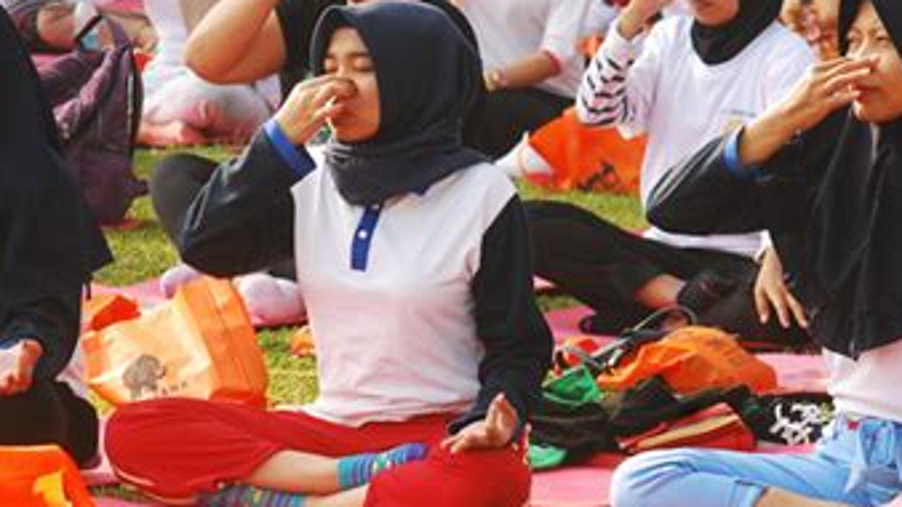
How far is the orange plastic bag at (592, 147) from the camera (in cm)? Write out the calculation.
Edge pixels: (526, 143), (645, 143)
Physical size ≈ 38.9 cm
Size in the image = 645 − 526 = 119 px
Focal length ≈ 4760 px
Depth = focal length × physical size / size in the image = 4760 × 38.9 / 119 = 1556.0 cm
